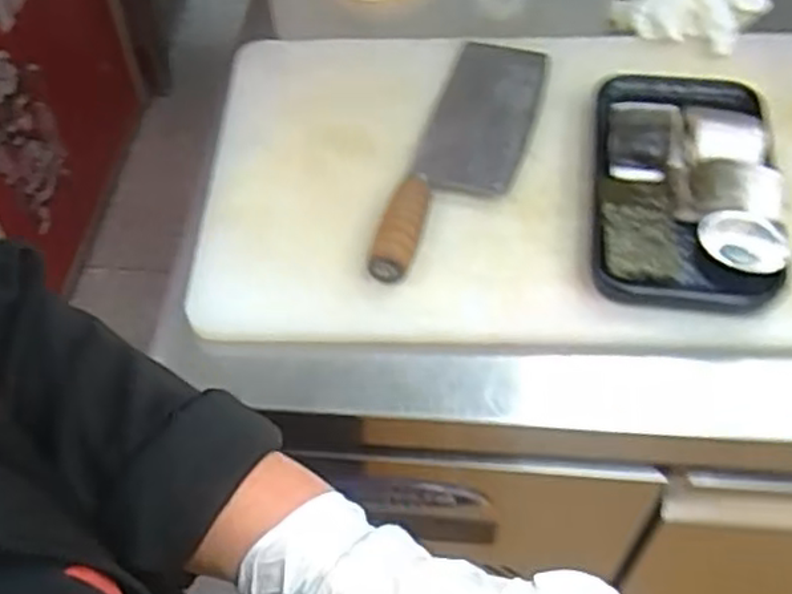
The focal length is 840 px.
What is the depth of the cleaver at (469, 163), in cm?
67.8
